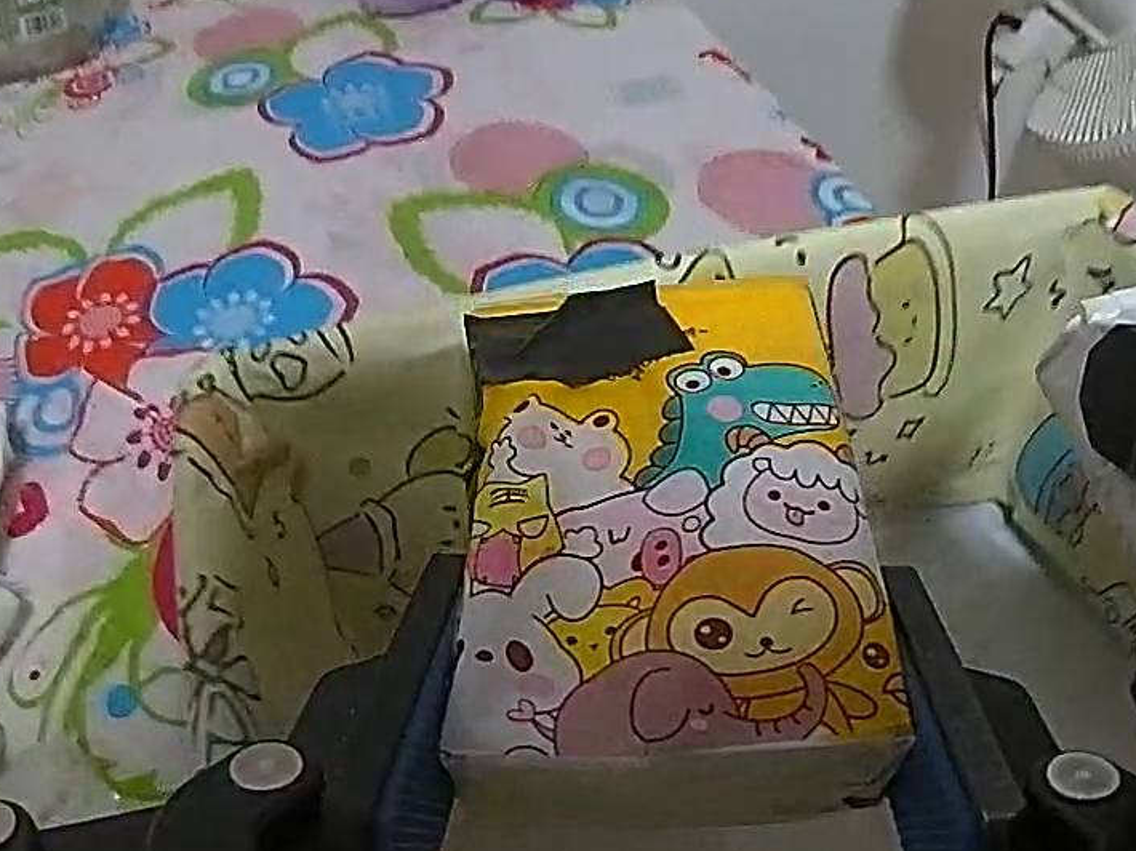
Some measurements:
How much is the width of the yellow cartoon-animal tissue pack (m)? Tell me briefly. roughly 0.045 meters
Need depth of the yellow cartoon-animal tissue pack from the camera. I need it in m. Tell me briefly. Roughly 0.099 meters from the viewpoint.
